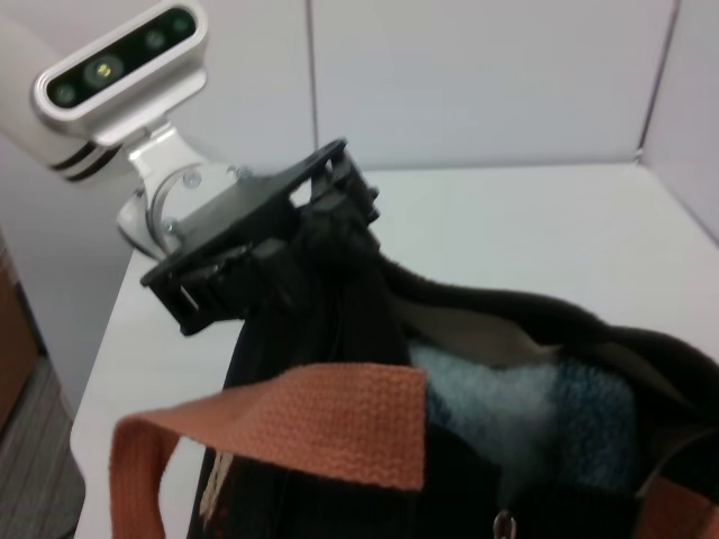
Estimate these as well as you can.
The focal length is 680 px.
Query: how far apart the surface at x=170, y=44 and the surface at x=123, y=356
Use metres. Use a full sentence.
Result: The straight-line distance between the surface at x=170, y=44 and the surface at x=123, y=356 is 0.32m.
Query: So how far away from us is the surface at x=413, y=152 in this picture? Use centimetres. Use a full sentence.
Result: From the viewpoint of this photo, the surface at x=413, y=152 is 81cm away.
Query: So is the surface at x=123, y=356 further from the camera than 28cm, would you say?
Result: Yes.
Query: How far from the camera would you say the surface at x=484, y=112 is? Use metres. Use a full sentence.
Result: Measured from the camera, the surface at x=484, y=112 is 0.79m away.
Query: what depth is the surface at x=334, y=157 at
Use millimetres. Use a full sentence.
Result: The distance between the lens and the surface at x=334, y=157 is 246mm.
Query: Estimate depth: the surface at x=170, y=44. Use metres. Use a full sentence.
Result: In camera coordinates, the surface at x=170, y=44 has a depth of 0.31m.
